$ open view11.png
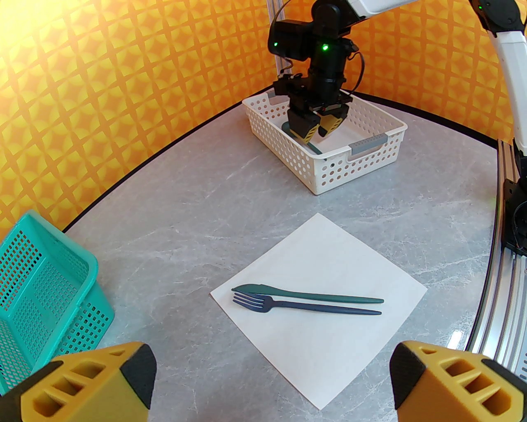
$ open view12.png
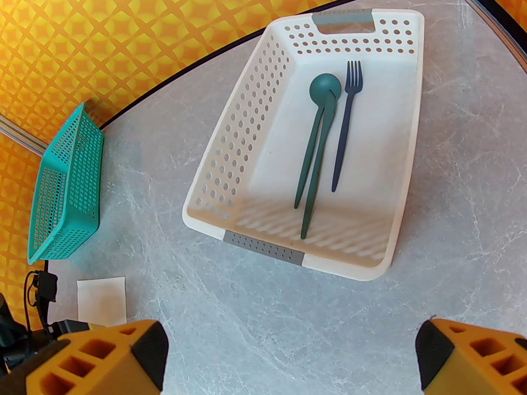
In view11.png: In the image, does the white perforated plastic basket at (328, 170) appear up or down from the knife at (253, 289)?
up
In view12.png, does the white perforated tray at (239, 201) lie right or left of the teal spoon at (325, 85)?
left
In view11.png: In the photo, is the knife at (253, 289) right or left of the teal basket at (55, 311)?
right
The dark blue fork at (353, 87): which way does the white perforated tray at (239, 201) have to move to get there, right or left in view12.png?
right
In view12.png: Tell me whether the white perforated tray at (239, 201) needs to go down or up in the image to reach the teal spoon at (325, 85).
up
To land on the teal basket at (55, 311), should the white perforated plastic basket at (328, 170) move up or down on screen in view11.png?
down
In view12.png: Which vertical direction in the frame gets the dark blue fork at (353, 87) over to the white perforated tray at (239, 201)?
down
